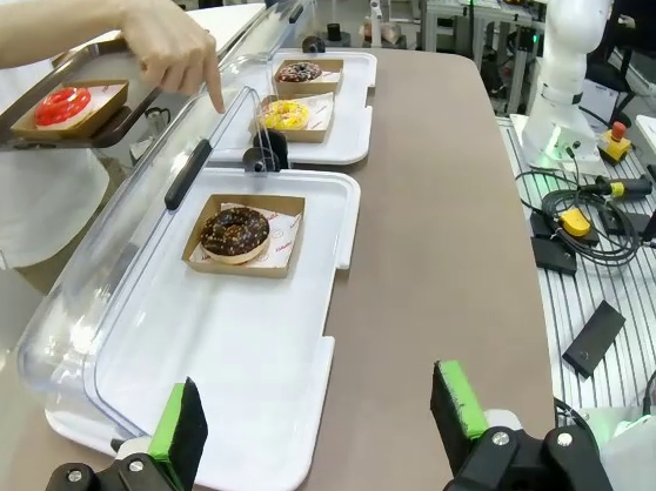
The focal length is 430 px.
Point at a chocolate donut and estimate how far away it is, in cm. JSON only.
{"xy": [234, 236], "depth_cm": 53.7}
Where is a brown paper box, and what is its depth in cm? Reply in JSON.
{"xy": [104, 116], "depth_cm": 50.7}
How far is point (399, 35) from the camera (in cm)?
225.8
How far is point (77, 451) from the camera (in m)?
0.405
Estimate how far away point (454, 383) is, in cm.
12.6
